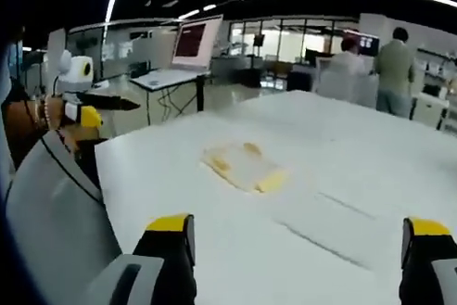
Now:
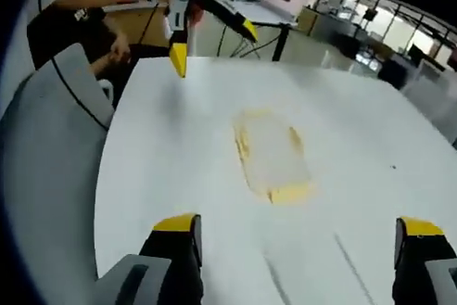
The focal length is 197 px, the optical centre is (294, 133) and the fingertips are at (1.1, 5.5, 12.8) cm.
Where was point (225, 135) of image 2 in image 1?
[201, 167]
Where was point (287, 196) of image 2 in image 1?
[273, 184]
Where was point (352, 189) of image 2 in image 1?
[314, 163]
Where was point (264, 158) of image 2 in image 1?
[240, 167]
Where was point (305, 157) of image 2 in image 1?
[267, 158]
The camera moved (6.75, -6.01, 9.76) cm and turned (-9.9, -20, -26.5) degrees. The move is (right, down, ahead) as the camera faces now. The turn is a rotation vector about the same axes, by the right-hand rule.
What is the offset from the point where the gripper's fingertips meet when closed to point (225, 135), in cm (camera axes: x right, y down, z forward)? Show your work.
Same point in image 1: (201, 167)
Lens distortion: too large to triangulate
Estimated depth ≈ 33.2 cm
Right of the camera ≈ -12.2 cm
Down from the camera ≈ 0.5 cm
From the fingertips = (right, down, depth) - fingertips = (-12.2, 0.5, 33.2) - (1.1, 5.5, 12.8) = (-13.3, -5.0, 20.4) cm
Is that point where the fingertips would close? no
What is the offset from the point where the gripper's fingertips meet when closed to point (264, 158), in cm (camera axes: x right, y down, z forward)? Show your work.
Same point in image 1: (240, 167)
Lens distortion: too large to triangulate
Estimated depth ≈ 32.5 cm
Right of the camera = (x - centre x) * depth / focal length = (264 - 294) * 32.5 / 197 = -4.9 cm
Down from the camera = (y - centre y) * depth / focal length = (158 - 133) * 32.5 / 197 = 4.1 cm
From the fingertips = (right, down, depth) - fingertips = (-4.9, 4.1, 32.5) - (1.1, 5.5, 12.8) = (-6.0, -1.4, 19.7) cm
Is that point where the fingertips would close? no
